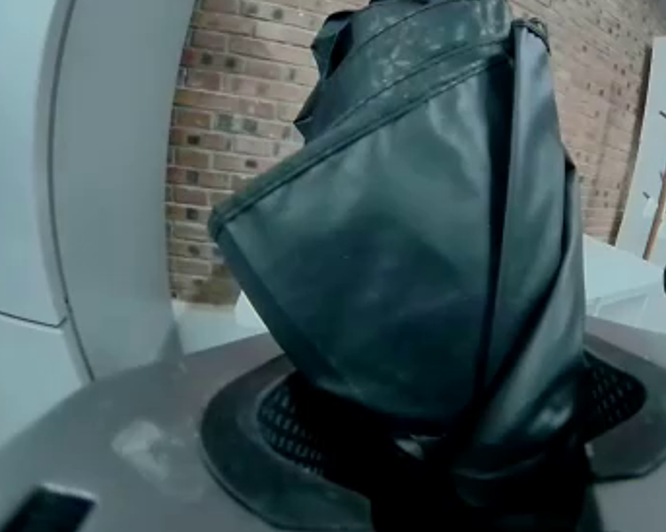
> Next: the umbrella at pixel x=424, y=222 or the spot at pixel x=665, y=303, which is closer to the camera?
umbrella at pixel x=424, y=222
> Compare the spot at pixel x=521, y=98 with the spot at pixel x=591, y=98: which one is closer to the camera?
spot at pixel x=521, y=98
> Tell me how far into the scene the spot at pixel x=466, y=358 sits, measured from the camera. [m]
0.066
